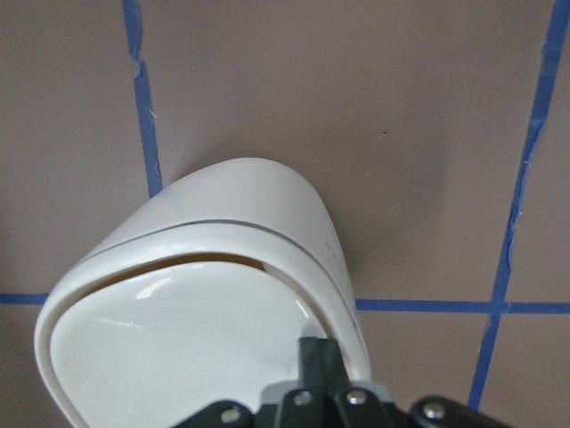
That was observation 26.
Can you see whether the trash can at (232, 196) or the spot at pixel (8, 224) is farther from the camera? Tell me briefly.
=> Looks like the spot at pixel (8, 224).
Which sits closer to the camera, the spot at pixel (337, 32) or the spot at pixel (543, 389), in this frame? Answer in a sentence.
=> The nearer one is the spot at pixel (337, 32).
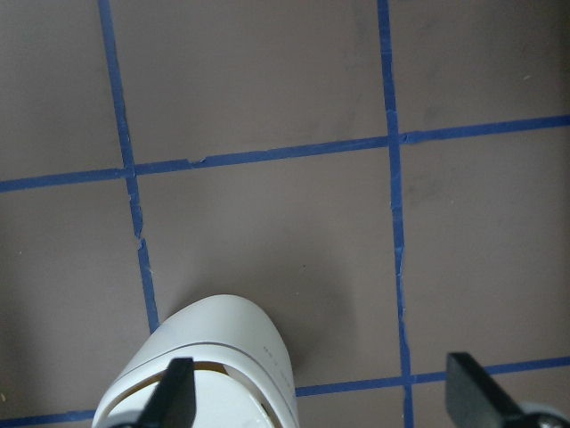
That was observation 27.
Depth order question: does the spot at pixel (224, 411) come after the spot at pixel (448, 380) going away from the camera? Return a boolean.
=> true
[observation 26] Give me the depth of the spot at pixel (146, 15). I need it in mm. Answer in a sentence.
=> I'd estimate 235 millimetres.
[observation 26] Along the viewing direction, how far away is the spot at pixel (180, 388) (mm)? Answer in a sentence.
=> I'd estimate 163 millimetres.
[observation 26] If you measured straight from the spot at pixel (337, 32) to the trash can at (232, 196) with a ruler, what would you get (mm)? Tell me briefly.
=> roughly 121 millimetres
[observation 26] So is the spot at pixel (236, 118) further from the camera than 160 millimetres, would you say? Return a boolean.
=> true
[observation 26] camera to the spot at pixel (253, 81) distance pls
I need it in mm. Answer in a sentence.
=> It's roughly 246 millimetres from the lens.
